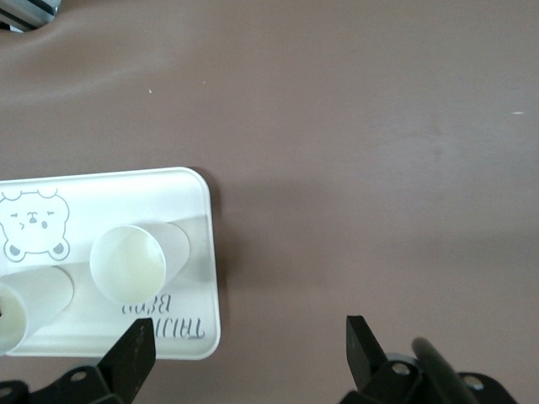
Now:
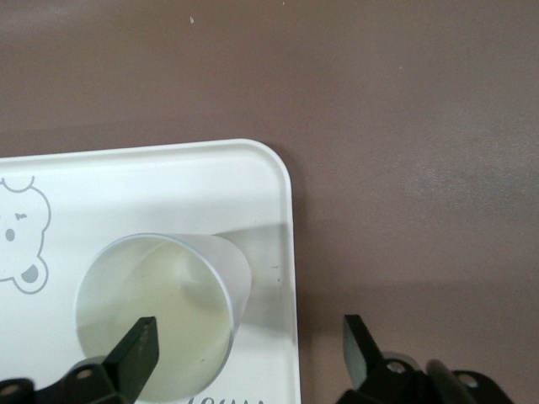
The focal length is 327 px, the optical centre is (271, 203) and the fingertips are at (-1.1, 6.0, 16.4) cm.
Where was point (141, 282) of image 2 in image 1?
[122, 251]
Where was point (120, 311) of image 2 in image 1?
[111, 267]
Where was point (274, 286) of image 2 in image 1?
[203, 251]
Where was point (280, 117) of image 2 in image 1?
[204, 152]
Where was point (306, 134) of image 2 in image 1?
[219, 162]
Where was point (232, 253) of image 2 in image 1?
[177, 234]
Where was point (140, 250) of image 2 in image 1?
[121, 234]
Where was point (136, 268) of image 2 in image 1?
[120, 244]
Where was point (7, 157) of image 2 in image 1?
[39, 178]
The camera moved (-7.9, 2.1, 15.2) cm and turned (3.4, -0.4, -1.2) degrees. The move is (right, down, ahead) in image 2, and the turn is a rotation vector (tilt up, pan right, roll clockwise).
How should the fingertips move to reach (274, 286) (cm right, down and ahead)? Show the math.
Same point in image 1: (203, 251)
Lens distortion: small
Corrected for the turn = (203, 251) rotated by (-3.4, 0.4, 1.2) degrees = (203, 270)
Shift in x = 203 - 274 = -71 px
Pixels from centre = 203 - 271 = -68 px
Depth = (focal length * move right - pixels from centre * move ahead) / shift = (327 * (-7.9) - (-68) * 15.2) / (-71) = (-2583.3 - (-1033.6)) / (-71) = -1549.7 / (-71) = 21.8 cm
Right of the camera = (x - centre x) * depth / focal length = (274 - 271) * 21.8 / 327 = 0.2 cm
Down from the camera = (y - centre y) * depth / focal length = (286 - 203) * 21.8 / 327 = 5.5 cm
From the fingertips = (right, down, depth) - fingertips = (0.2, 5.5, 21.8) - (-1.1, 6.0, 16.4) = (1.3, -0.5, 5.4) cm
Between the fingers? no
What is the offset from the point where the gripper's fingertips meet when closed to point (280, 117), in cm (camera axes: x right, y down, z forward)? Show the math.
Same point in image 1: (204, 152)
Lens distortion: small
Corrected for the turn = (204, 152) rotated by (-3.4, 0.4, 1.2) degrees = (208, 170)
Shift in x = 208 - 280 = -72 px
Pixels from centre = 208 - 271 = -63 px
Depth = (focal length * move right - pixels from centre * move ahead) / shift = (327 * (-7.9) - (-63) * 15.2) / (-72) = (-2583.3 - (-957.6)) / (-72) = -1625.7 / (-72) = 22.6 cm
Right of the camera = (x - centre x) * depth / focal length = (280 - 271) * 22.6 / 327 = 0.6 cm
Down from the camera = (y - centre y) * depth / focal length = (117 - 203) * 22.6 / 327 = -5.9 cm
From the fingertips = (right, down, depth) - fingertips = (0.6, -5.9, 22.6) - (-1.1, 6.0, 16.4) = (1.7, -11.9, 6.2) cm
Between the fingers? no
